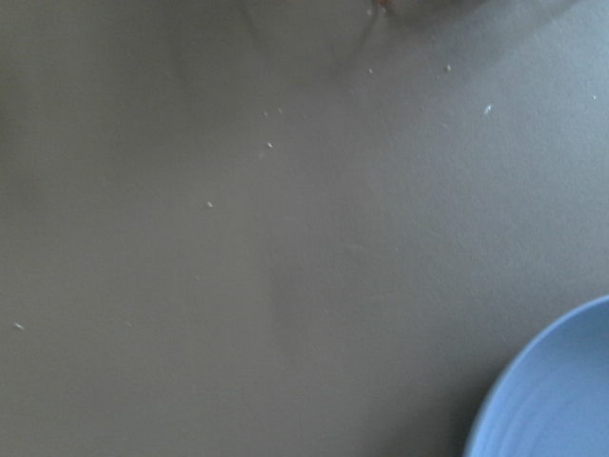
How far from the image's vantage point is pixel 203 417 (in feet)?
0.603

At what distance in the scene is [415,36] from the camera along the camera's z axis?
9.71 inches

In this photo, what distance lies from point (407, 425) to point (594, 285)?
0.125 metres

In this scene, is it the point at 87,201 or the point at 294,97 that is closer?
the point at 87,201

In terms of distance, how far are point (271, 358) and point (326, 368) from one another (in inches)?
0.99

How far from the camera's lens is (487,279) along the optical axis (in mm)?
221

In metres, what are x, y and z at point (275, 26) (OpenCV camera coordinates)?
(-0.016, -0.108, 0.233)

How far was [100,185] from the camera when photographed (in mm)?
199

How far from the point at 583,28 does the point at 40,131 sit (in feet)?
1.016

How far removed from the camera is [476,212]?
8.97 inches

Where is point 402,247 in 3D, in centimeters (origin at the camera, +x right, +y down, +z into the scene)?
(4.7, 0.8, 21.6)

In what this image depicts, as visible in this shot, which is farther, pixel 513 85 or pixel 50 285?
pixel 513 85

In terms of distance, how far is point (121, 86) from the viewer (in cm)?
21.1

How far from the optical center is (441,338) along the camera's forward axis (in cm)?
21.0

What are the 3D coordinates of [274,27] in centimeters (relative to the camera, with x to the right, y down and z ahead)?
(-1.6, -10.7, 23.3)

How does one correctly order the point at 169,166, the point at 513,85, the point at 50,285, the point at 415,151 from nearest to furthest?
the point at 50,285 < the point at 169,166 < the point at 415,151 < the point at 513,85

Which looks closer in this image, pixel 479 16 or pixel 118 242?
pixel 118 242

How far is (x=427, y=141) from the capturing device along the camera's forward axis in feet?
0.763

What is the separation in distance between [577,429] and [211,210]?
0.202m

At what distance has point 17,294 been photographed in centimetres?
18.3

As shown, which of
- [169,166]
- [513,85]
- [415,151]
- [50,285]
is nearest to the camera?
[50,285]

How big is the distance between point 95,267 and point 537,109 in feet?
0.800

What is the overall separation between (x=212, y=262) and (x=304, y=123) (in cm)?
8.3
